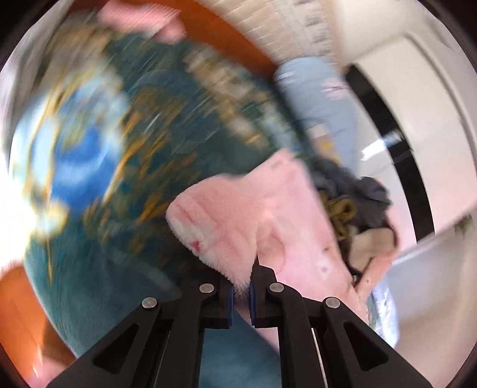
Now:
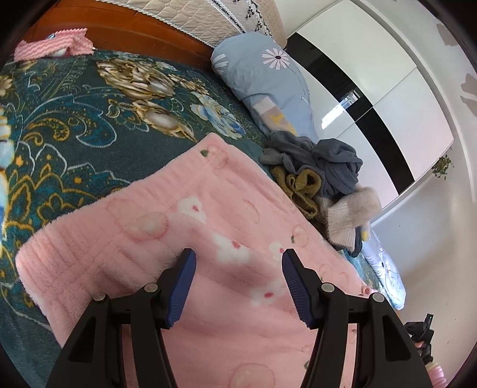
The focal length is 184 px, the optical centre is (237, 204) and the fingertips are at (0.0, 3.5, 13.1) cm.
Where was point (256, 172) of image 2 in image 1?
[311, 192]
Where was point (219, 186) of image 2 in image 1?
[287, 196]
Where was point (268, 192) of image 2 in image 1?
[316, 210]
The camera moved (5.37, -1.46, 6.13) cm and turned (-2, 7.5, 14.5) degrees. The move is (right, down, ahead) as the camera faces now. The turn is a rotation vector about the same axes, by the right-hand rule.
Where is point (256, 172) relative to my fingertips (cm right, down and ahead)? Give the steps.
In image 1: (311, 192)
Lens distortion: too large to triangulate
Depth ≈ 28.8 cm
Right of the camera ≈ 3.1 cm
Down from the camera ≈ -5.1 cm
Offset = (right, down, depth) - fingertips = (3.1, -5.1, 28.8) - (0.0, 3.5, 13.1) = (3.1, -8.6, 15.7) cm
If I closed now, would that point be between the fingertips? no
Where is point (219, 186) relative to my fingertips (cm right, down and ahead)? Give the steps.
In image 1: (287, 196)
Lens distortion: small
With the camera's turn undone = (287, 196) rotated by (2, -7.5, -14.5) degrees = (258, 181)
Parallax in x = 258 - 219 = 39 px
Pixels from centre = 258 - 237 = 21 px
Depth = (focal length * move right - pixels from centre * move ahead) / parallax = (184 * 5.37 - 21 * 6.13) / 39 = (988.08 - 128.73) / 39 = 859.35 / 39 = 22.0 cm
Right of the camera = (x - centre x) * depth / focal length = (219 - 237) * 22.0 / 184 = -2.2 cm
Down from the camera = (y - centre y) * depth / focal length = (186 - 204) * 22.0 / 184 = -2.2 cm
Offset = (right, down, depth) - fingertips = (-2.2, -2.2, 22.0) - (0.0, 3.5, 13.1) = (-2.2, -5.7, 8.9) cm
If I closed now, would that point be between the fingertips? no
